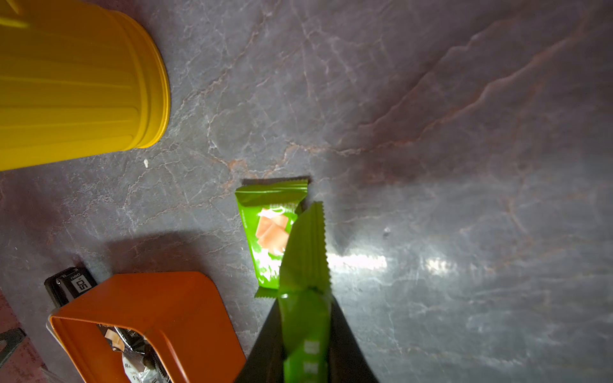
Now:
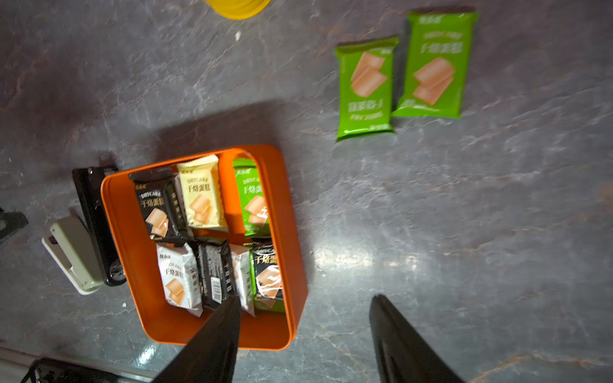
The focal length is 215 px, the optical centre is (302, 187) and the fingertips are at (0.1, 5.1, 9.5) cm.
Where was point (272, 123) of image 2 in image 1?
[198, 252]
